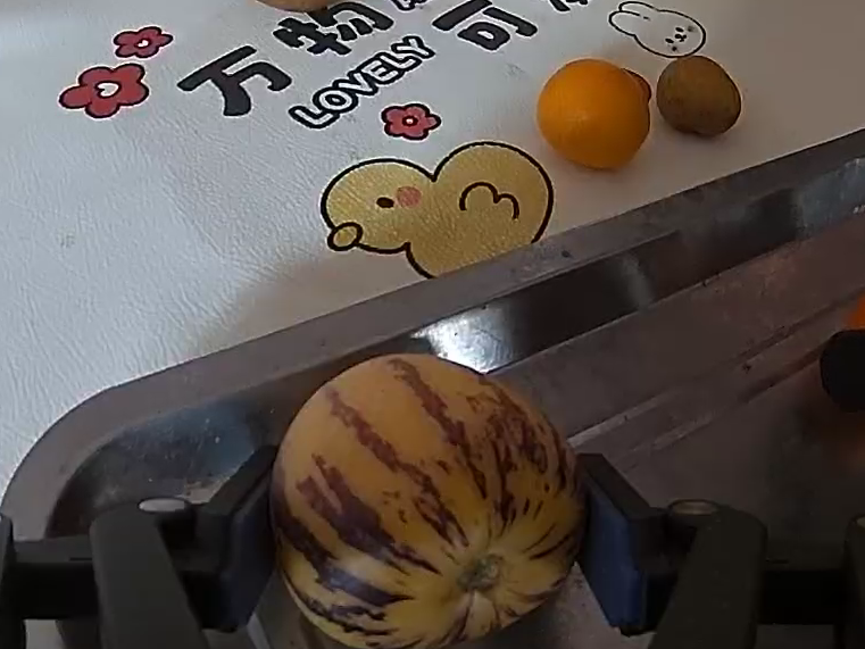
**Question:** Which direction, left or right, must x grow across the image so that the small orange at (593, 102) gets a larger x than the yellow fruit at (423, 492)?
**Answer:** right

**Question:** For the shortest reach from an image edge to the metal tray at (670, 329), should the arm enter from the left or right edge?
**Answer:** right

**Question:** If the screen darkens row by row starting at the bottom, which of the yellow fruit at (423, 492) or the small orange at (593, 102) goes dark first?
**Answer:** the yellow fruit

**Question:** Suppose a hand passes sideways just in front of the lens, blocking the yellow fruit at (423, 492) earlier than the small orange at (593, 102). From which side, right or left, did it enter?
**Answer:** left

